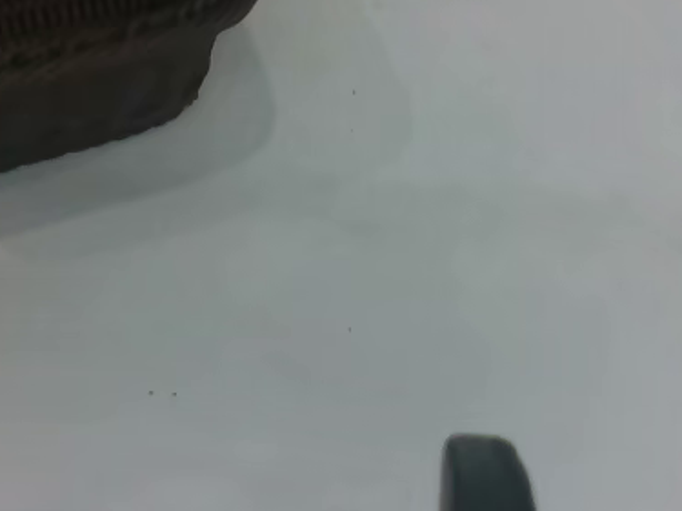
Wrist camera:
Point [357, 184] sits 0.512m from the camera.
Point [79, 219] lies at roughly 0.491m from the camera.
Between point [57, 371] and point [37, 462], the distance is 0.039m.
